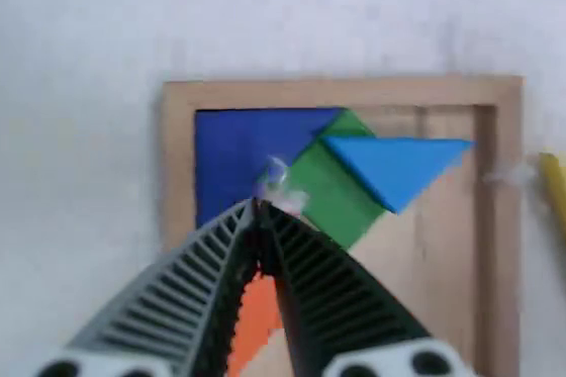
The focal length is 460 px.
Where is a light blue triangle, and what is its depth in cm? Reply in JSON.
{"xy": [397, 163], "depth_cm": 14.9}
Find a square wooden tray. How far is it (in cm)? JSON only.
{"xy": [176, 155], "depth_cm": 14.8}
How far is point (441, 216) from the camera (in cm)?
16.4
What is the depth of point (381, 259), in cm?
16.3
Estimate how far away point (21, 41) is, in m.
0.15
